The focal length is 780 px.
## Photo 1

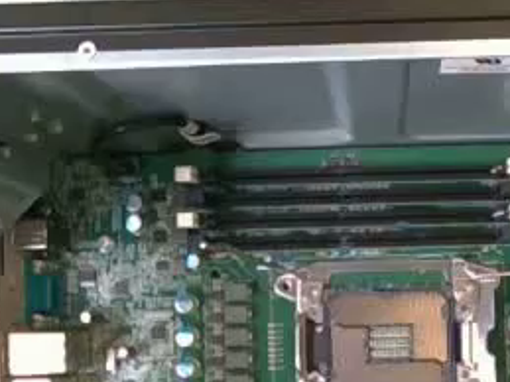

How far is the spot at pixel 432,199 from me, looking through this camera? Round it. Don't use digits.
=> Thirty-five centimetres.
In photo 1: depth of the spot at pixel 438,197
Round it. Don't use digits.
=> Thirty-five centimetres.
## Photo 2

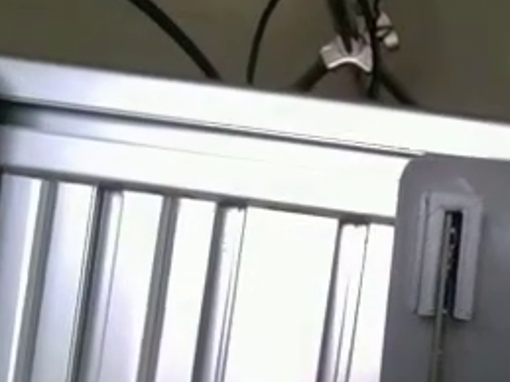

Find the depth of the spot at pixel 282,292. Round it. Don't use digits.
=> Twenty-five centimetres.
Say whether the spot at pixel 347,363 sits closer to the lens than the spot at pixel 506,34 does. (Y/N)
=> Y.
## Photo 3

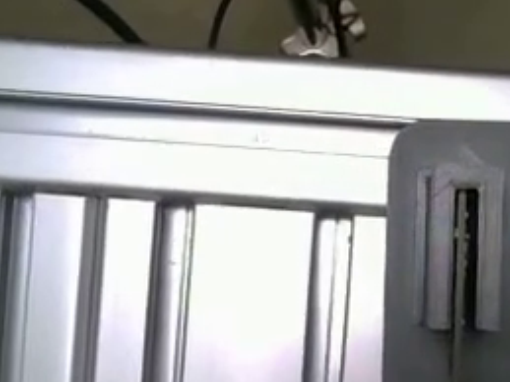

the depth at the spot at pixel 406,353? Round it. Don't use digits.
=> Eighteen centimetres.
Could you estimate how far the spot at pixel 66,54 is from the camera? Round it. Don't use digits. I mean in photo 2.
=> One hundred seventeen centimetres.
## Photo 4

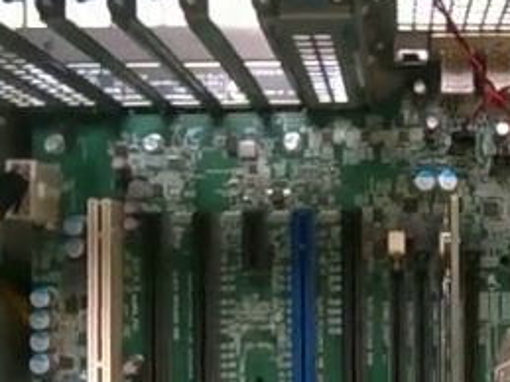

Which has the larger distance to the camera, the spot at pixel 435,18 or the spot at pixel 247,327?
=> The spot at pixel 247,327.
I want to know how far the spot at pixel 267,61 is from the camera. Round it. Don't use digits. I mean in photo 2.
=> One hundred ten centimetres.
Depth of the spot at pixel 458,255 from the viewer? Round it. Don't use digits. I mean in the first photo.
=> Thirty-five centimetres.
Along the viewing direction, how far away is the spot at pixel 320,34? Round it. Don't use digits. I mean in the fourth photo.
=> Twenty-four centimetres.
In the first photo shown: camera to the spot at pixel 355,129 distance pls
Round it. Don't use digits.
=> Thirty-four centimetres.
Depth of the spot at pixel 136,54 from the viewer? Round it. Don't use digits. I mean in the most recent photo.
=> Twenty-seven centimetres.
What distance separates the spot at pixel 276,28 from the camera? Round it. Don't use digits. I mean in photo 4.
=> Twenty-three centimetres.
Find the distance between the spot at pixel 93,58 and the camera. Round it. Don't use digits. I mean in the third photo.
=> Twenty-one centimetres.
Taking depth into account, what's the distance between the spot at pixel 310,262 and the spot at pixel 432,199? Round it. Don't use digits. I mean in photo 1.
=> Six centimetres.
